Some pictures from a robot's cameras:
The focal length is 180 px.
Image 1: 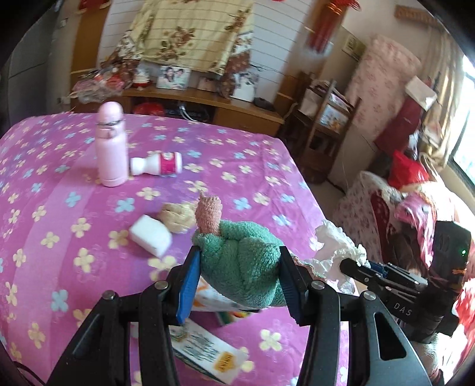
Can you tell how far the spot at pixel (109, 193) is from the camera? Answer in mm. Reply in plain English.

It's 299 mm away.

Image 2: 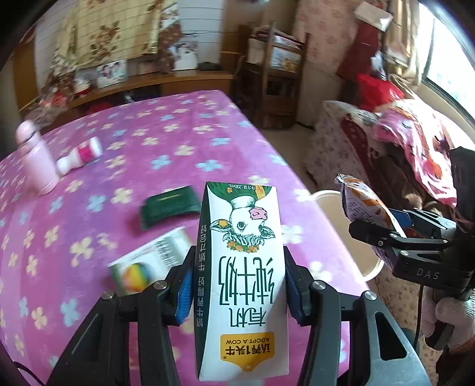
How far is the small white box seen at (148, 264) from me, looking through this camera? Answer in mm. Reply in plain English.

It's about 172 mm away.

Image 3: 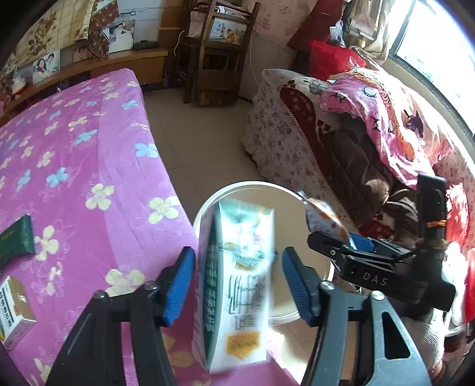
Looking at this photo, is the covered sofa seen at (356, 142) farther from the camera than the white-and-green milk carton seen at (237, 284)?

yes

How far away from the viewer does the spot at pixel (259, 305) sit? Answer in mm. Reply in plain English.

The depth is 87 mm.

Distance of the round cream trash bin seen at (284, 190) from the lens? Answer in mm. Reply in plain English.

367 mm or so.

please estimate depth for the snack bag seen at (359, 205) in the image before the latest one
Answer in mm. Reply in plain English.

It's roughly 125 mm from the lens.

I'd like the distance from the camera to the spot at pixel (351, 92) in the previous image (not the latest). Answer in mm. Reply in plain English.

Close to 1064 mm.

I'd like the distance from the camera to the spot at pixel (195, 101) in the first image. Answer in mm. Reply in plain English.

Maybe 1172 mm.

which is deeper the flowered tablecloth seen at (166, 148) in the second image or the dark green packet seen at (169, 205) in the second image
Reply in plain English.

the flowered tablecloth

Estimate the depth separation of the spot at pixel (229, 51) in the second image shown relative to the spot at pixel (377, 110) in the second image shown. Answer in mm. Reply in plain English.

The gap is 576 mm.

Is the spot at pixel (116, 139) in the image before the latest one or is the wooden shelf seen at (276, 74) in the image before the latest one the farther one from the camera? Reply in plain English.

The wooden shelf seen at (276, 74) in the image before the latest one is further.

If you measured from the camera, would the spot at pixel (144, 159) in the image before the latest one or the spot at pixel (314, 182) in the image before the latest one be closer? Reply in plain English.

The spot at pixel (144, 159) in the image before the latest one is nearer the lens.

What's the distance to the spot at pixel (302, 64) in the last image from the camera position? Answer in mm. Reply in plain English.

About 999 mm.

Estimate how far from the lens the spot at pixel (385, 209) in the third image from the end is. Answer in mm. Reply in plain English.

Close to 656 mm.

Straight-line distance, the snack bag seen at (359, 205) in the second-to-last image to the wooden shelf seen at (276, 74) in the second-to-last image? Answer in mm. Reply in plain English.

Somewhere around 1405 mm.

